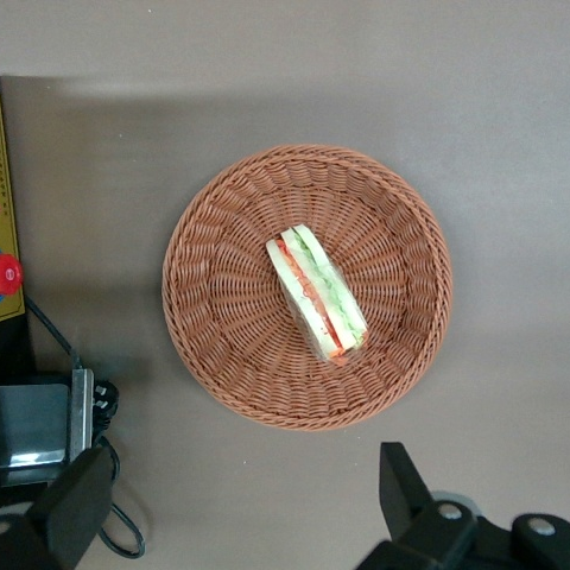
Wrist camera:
1. Seen from the wrist camera, is moving the wicker basket at pixel [214, 344] toward the sandwich a move to the right or to the left? Answer in JSON.
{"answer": "right"}
2. Quick check: is the wicker basket at pixel [214, 344] narrow enough for fingers that open to 700 mm? Answer in JSON.
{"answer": true}
